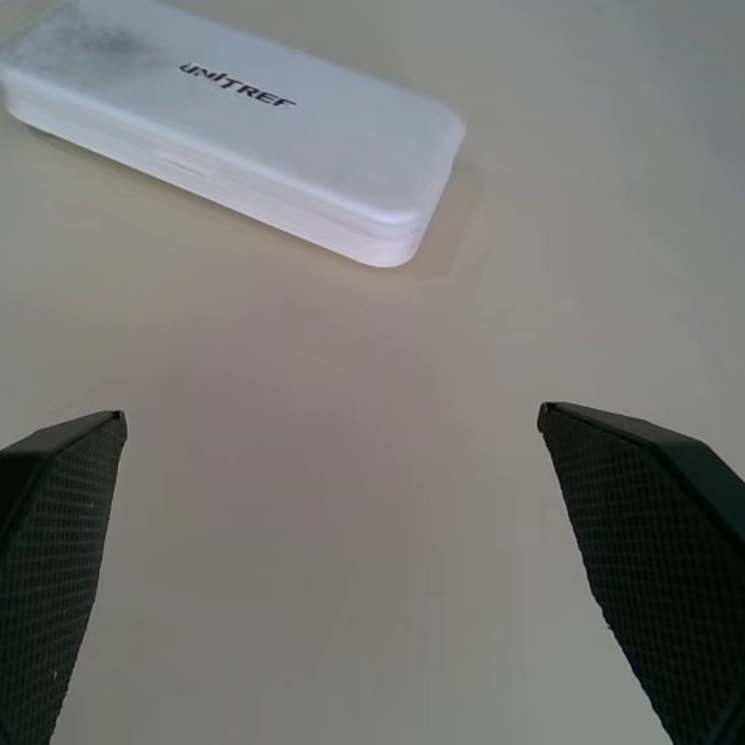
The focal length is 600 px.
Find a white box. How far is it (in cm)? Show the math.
Position in the image: (230, 124)
Endpoints: (23, 32), (440, 198)
Span in pixels = sqrt((440 - 23)^2 + (198 - 32)^2) = 449 px
Real span ≈ 17.9 cm
Distance from the camera = focal length * real span / span in pixels = 600 * 17.9 / 449 = 23.9 cm
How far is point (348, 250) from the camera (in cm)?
23.0
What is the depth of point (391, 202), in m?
0.212
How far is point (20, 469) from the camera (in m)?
0.070
